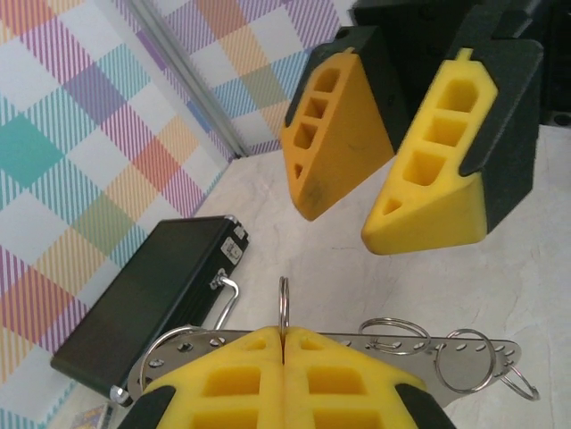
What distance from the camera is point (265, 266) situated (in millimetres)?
537

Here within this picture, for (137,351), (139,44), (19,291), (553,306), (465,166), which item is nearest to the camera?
(465,166)

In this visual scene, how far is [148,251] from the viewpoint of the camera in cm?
61.4

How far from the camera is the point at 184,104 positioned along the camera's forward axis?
2.743 feet

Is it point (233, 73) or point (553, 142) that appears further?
point (233, 73)

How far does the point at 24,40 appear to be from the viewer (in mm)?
577

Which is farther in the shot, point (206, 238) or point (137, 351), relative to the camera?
point (206, 238)

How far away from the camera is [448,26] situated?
4.90 inches

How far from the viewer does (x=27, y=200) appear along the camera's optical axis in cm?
56.0

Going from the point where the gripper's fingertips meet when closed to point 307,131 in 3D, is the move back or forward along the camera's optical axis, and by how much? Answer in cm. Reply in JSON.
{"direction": "forward", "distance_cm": 5.2}

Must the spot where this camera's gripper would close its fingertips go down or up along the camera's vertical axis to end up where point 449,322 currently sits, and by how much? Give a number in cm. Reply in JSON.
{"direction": "down", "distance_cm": 7.0}

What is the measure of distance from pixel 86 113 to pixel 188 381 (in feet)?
2.336

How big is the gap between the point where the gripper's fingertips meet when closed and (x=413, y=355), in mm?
45

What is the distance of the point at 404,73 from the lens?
153mm

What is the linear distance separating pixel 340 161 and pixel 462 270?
0.297 meters

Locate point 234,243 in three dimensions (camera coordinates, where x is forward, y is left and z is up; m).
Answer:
(0.559, 0.074, -0.044)

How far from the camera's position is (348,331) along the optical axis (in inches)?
15.44

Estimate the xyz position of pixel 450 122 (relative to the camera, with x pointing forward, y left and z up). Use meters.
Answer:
(0.102, -0.050, 0.027)

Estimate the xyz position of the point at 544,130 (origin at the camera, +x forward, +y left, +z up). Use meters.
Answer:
(0.460, -0.351, 0.114)

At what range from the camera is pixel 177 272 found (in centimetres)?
52.3

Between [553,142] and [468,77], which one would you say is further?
[553,142]

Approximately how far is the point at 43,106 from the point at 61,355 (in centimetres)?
40.7

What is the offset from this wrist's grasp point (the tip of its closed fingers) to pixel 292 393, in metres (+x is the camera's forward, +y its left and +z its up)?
(-0.031, -0.001, 0.004)

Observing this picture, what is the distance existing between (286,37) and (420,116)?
66.7cm

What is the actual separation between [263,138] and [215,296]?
502 millimetres

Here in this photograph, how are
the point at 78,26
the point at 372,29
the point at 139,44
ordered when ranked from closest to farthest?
1. the point at 372,29
2. the point at 78,26
3. the point at 139,44

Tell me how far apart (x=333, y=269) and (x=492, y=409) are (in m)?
0.229
